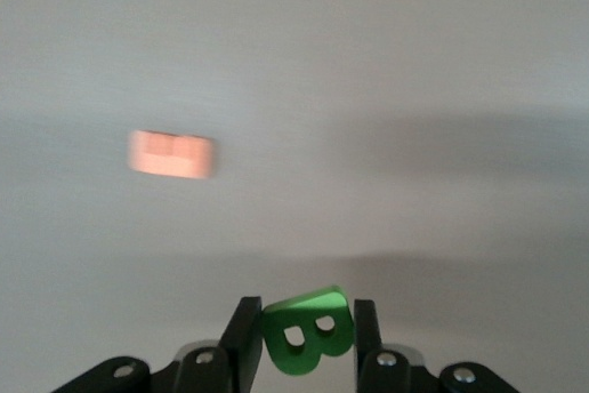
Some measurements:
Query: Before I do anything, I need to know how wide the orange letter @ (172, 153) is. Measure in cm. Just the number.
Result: 2.0
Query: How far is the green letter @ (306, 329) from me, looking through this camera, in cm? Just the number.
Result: 15.5
